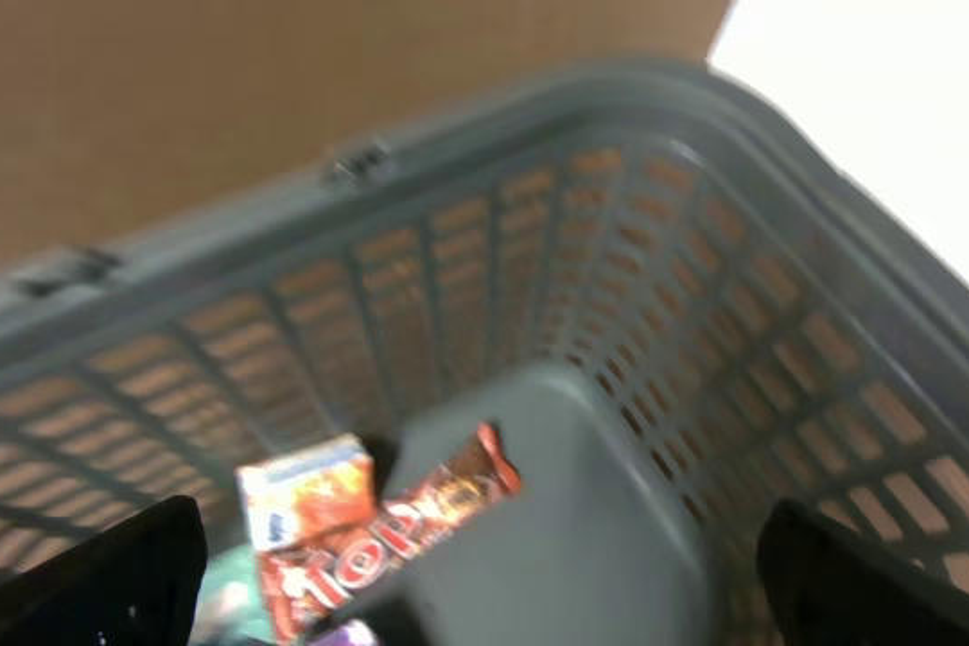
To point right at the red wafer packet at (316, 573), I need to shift 3.8 inches to the left and 8.3 inches down.
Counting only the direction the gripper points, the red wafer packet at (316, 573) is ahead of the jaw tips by 6.7 inches.
